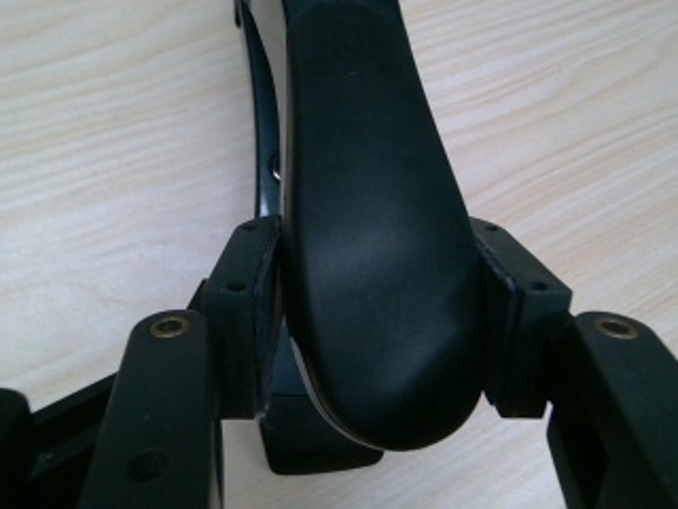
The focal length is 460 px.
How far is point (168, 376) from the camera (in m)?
0.063
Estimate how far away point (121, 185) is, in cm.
17.9
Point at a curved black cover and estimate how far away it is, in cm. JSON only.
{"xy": [380, 270], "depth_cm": 8.9}
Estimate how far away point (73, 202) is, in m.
0.173
